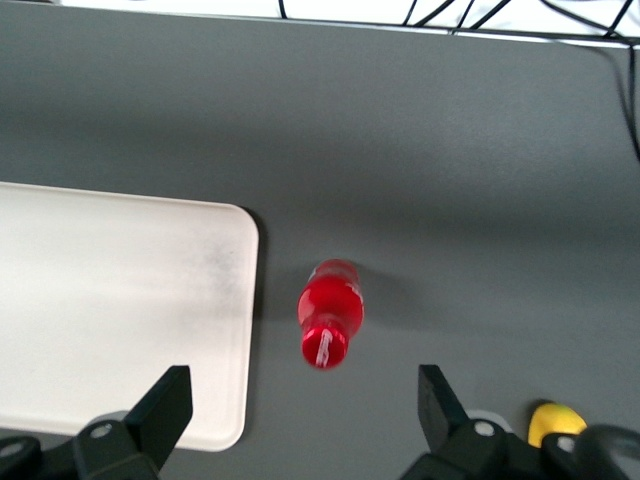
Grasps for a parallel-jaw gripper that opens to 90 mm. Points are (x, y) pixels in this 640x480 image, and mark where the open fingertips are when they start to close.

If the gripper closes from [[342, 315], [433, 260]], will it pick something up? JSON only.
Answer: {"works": false, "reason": "finger_hits_object"}

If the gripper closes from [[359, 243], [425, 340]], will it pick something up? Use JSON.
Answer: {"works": false, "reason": "misses"}

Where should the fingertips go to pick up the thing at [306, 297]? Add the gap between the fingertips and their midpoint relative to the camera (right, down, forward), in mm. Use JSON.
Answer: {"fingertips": [[288, 316], [368, 320]], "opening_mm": 52, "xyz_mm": [3, 51, 253]}

